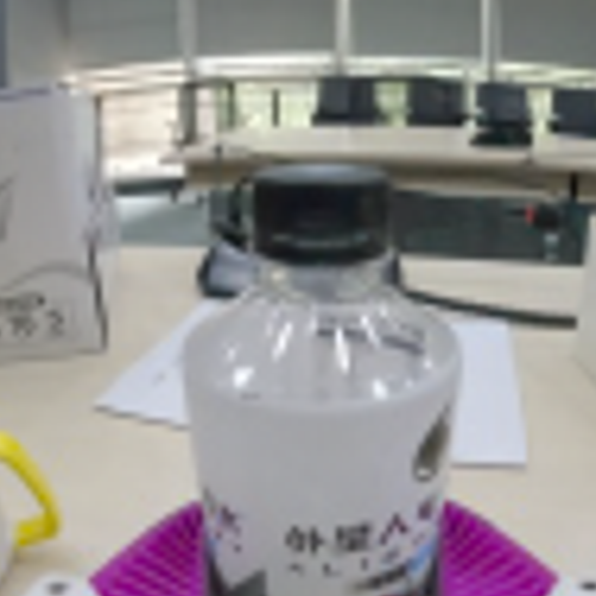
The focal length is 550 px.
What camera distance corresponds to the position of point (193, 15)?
4.511 metres

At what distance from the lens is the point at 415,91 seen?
13.861 feet

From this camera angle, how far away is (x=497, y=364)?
416 mm

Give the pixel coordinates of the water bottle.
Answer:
(313,472)

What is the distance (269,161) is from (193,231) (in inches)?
90.96

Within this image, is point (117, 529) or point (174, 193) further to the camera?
point (174, 193)

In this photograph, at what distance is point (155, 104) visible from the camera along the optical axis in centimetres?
482.1

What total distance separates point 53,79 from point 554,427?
5264mm

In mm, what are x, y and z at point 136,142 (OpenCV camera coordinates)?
(-1547, -1464, 4968)

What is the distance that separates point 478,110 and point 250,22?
7.142 ft

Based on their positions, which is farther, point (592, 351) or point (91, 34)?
point (91, 34)

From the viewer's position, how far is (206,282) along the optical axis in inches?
22.82

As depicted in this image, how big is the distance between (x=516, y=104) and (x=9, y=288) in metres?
4.803

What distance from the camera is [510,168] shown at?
1.521 m

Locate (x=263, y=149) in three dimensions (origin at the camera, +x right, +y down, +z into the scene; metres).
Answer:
(-0.114, -0.473, 1.719)

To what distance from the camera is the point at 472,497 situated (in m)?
0.284

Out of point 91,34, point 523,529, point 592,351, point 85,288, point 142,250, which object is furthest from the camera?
point 91,34

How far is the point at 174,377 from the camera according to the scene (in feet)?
1.364
